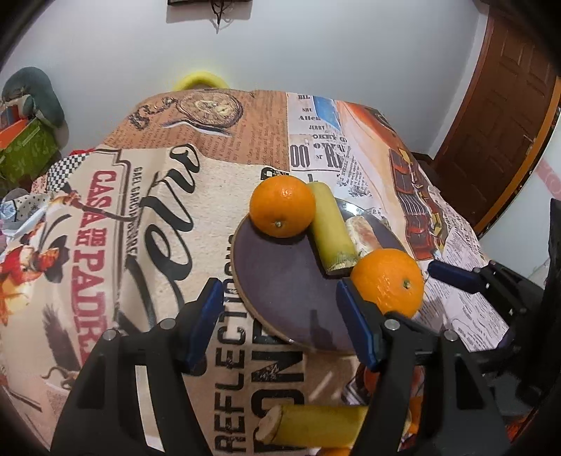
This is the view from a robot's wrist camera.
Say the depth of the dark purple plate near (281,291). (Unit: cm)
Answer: 18.1 cm
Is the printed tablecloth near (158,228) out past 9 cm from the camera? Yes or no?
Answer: yes
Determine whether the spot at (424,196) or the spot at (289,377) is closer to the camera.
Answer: the spot at (289,377)
